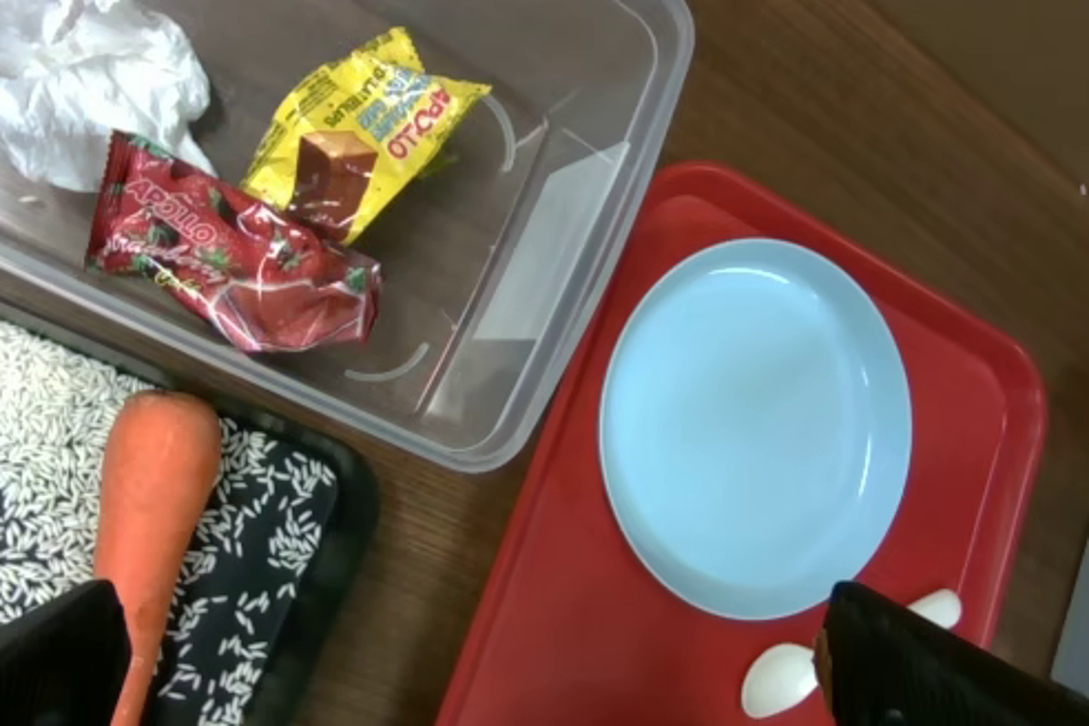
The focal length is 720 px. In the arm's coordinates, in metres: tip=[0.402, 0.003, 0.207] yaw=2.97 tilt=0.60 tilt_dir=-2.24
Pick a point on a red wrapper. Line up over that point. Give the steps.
Red wrapper: pixel (284, 288)
Where the gripper would land: (315, 473)
Error right in the picture ≈ -0.015 m
Error up in the picture ≈ 0.070 m
Picture right, in the arm's axes = (cos(yaw), sin(yaw)) = (cos(2.97), sin(2.97)) = (-0.985, 0.171)
Picture up, in the arm's axes = (-sin(yaw), cos(yaw)) = (-0.171, -0.985)
Move = error right × picture right + error up × picture up = -0.015 × (-0.985, 0.171) + 0.070 × (-0.171, -0.985) = (0.003, -0.072) m
New position = tip + move = (0.402, 0.003) + (0.003, -0.072) = (0.405, -0.069) m
Length of the move = √(0.003² + (-0.072)²) = 0.072 m
Lined up before moving (within 0.02 m)? 0.072 ≥ 0.02, so no
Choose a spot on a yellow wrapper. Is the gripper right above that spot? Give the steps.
Yellow wrapper: pixel (372, 111)
Where the gripper would land: (315, 473)
Error right in the picture ≈ 0.016 m
Error up in the picture ≈ 0.142 m
Picture right, in the arm's axes = (cos(yaw), sin(yaw)) = (cos(2.97), sin(2.97)) = (-0.985, 0.171)
Picture up, in the arm's axes = (-sin(yaw), cos(yaw)) = (-0.171, -0.985)
Move = error right × picture right + error up × picture up = 0.016 × (-0.985, 0.171) + 0.142 × (-0.171, -0.985) = (-0.040, -0.137) m
New position = tip + move = (0.402, 0.003) + (-0.040, -0.137) = (0.362, -0.134) m
Length of the move = √((-0.040)² + (-0.137)²) = 0.143 m
Lined up (within 0.02 m)? 0.143 ≥ 0.02, so no
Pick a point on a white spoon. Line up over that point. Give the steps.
White spoon: pixel (780, 682)
Where the gripper would land: (315, 473)
Error right in the picture ≈ 0.230 m
Error up in the picture ≈ -0.108 m
Picture right, in the arm's axes = (cos(yaw), sin(yaw)) = (cos(2.97), sin(2.97)) = (-0.985, 0.171)
Picture up, in the arm's axes = (-sin(yaw), cos(yaw)) = (-0.171, -0.985)
Move = error right × picture right + error up × picture up = 0.230 × (-0.985, 0.171) + (-0.108) × (-0.171, -0.985) = (-0.208, 0.146) m
New position = tip + move = (0.402, 0.003) + (-0.208, 0.146) = (0.194, 0.149) m
Length of the move = √((-0.208)² + 0.146²) = 0.254 m
Lined up before moving (within 0.02 m)? 0.254 ≥ 0.02, so no
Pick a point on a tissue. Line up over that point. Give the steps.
Tissue: pixel (87, 56)
Where the gripper would land: (315, 473)
Error right in the picture ≈ -0.085 m
Error up in the picture ≈ 0.149 m
Picture right, in the arm's axes = (cos(yaw), sin(yaw)) = (cos(2.97), sin(2.97)) = (-0.985, 0.171)
Picture up, in the arm's axes = (-sin(yaw), cos(yaw)) = (-0.171, -0.985)
Move = error right × picture right + error up × picture up = -0.085 × (-0.985, 0.171) + 0.149 × (-0.171, -0.985) = (0.058, -0.161) m
New position = tip + move = (0.402, 0.003) + (0.058, -0.161) = (0.460, -0.158) m
Length of the move = √(0.058² + (-0.161)²) = 0.171 m
Lined up before moving (within 0.02 m)? 0.171 ≥ 0.02, so no
